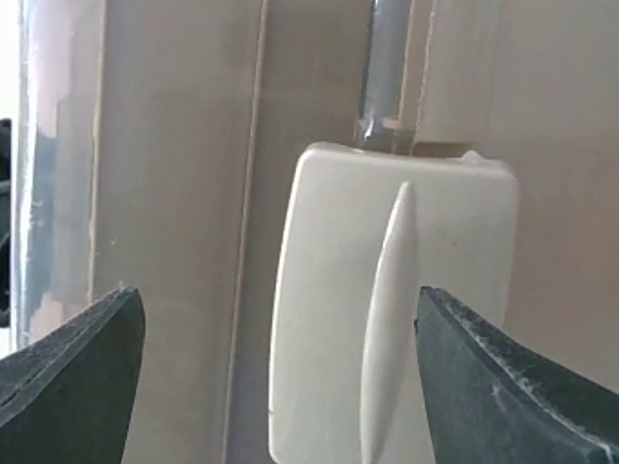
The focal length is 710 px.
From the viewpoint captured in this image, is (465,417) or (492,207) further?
(492,207)

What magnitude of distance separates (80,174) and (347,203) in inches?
3.22

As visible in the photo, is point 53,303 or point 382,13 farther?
point 53,303

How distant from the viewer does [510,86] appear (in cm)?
18.3

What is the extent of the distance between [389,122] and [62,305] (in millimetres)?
110

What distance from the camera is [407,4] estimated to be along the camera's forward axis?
17.5cm

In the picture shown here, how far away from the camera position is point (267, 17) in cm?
19.5

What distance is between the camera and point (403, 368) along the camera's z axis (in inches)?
6.99

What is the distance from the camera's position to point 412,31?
17.6 centimetres

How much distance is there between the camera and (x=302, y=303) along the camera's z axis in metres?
0.179

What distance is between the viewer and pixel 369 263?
0.173 meters

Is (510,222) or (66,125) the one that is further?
(66,125)

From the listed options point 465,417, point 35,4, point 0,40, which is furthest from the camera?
point 0,40

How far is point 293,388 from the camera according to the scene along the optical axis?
0.184 meters

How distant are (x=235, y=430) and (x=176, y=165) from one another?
0.279 feet

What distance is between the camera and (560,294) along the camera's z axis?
204 mm

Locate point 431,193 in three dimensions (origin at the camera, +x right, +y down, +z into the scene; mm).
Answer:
(28, -9, 168)

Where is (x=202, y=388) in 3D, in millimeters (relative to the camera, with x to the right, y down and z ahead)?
(-33, 49, 221)

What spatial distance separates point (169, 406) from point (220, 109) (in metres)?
0.094

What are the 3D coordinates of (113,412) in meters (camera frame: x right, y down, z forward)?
(-0.035, 0.032, 0.127)

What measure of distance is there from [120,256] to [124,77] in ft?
0.173

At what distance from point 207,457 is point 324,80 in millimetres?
123

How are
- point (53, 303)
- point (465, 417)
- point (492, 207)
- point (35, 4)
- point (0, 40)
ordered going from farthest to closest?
point (0, 40)
point (53, 303)
point (35, 4)
point (492, 207)
point (465, 417)
